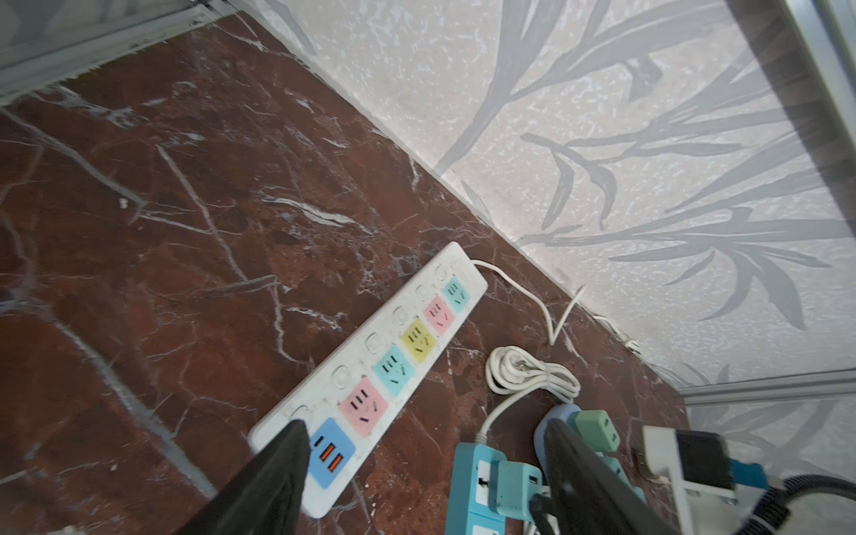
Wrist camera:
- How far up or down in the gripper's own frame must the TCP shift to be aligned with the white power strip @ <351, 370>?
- down: 11.0 centimetres
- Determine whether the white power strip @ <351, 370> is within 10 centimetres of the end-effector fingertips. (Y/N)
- N
